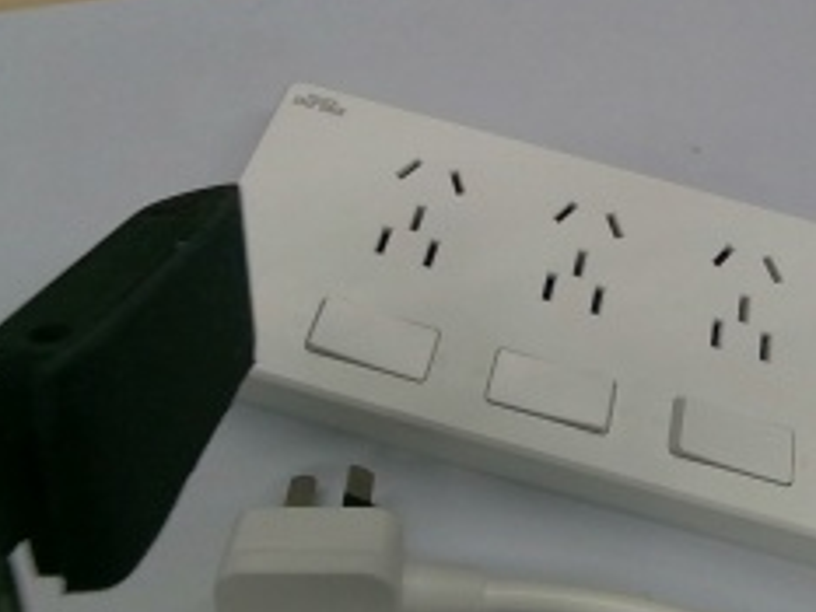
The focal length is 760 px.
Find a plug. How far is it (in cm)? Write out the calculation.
Pixel: (313, 561)
Endpoints: (229, 552), (400, 552)
Span in pixels = 400 - 229 = 171 px
Physical span ≈ 3.3 cm
Distance = focal length · physical span / span in pixels = 760 · 3.3 / 171 = 14.7 cm
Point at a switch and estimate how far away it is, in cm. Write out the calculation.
Pixel: (358, 333)
Endpoints: (317, 321), (430, 359)
Span in pixels = √((430 - 317)² + (359 - 321)²) = 119 px
Physical span ≈ 2.8 cm
Distance = focal length · physical span / span in pixels = 760 · 2.8 / 119 = 17.9 cm
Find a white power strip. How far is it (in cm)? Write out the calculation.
Pixel: (548, 316)
Endpoints: (612, 502), (701, 193)
Span in pixels = √((701 - 612)² + (502 - 193)²) = 322 px
Physical span ≈ 8.7 cm
Distance = focal length · physical span / span in pixels = 760 · 8.7 / 322 = 20.5 cm
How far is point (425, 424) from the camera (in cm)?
17.4
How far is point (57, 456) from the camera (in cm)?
6.4
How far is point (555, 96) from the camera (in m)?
0.261
